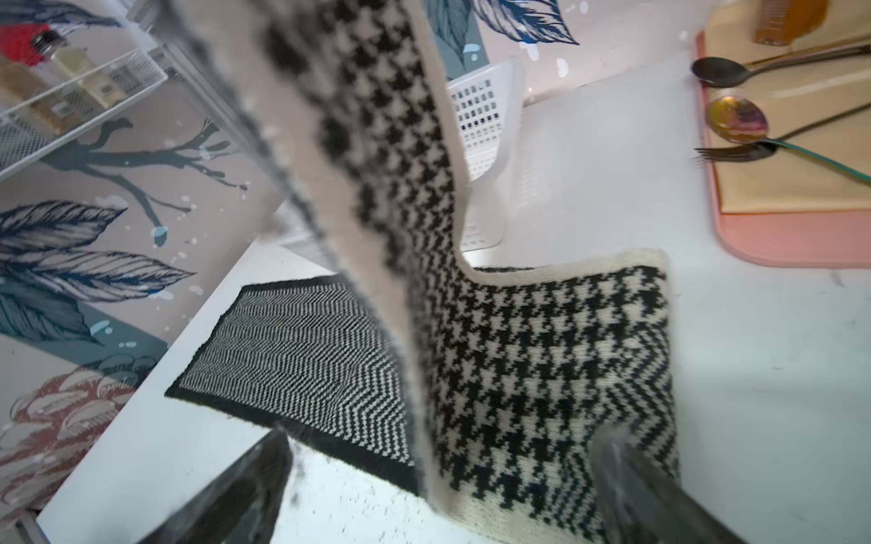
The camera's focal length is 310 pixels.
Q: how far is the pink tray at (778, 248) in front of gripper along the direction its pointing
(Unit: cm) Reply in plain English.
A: In the gripper's forward direction, the gap from the tips to the pink tray at (778, 248) measures 14.1 centimeters.
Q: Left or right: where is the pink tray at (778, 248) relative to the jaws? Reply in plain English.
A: To bring the tool in line with the pink tray at (778, 248), nudge it right.
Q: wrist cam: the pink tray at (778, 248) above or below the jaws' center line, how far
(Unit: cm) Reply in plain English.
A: In the gripper's frame, the pink tray at (778, 248) sits relative to its pointing line, up or down, at 0.4 centimeters up.
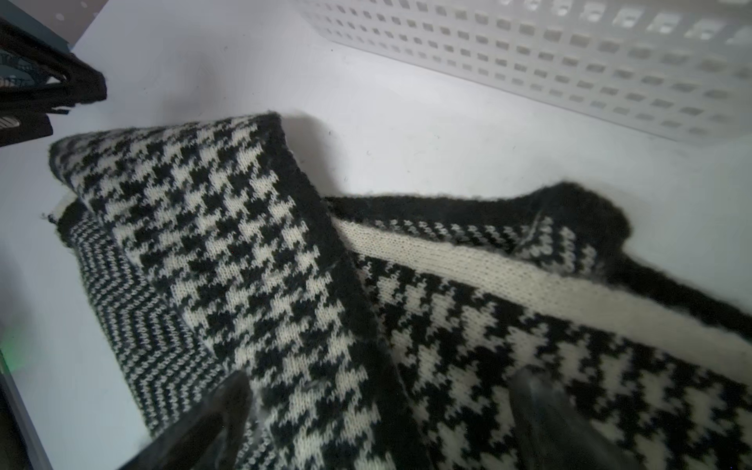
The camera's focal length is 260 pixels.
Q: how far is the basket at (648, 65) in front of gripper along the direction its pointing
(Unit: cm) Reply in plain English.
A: In the gripper's forward direction, the gap from the tips to the basket at (648, 65) measures 6.1 centimeters.
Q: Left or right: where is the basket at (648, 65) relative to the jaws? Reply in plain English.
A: To bring the tool in line with the basket at (648, 65), nudge it right.
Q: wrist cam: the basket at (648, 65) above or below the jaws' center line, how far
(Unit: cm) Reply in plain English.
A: In the gripper's frame, the basket at (648, 65) sits relative to its pointing line, up or down, at 9.7 centimeters up.
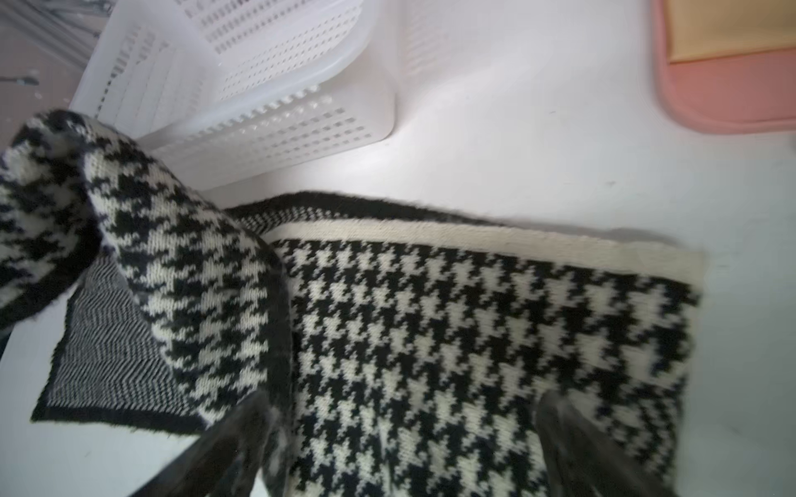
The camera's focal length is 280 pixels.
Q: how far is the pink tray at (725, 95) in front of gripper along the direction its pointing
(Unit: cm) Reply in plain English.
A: In the gripper's forward direction, the gap from the tips to the pink tray at (725, 95) measures 11.9 centimeters.
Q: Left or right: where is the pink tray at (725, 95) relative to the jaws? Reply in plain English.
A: To bring the tool in line with the pink tray at (725, 95), nudge it right.
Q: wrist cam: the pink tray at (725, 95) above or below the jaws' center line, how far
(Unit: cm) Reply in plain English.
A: In the gripper's frame, the pink tray at (725, 95) sits relative to its pointing line, up or down, at 8.9 centimeters up.
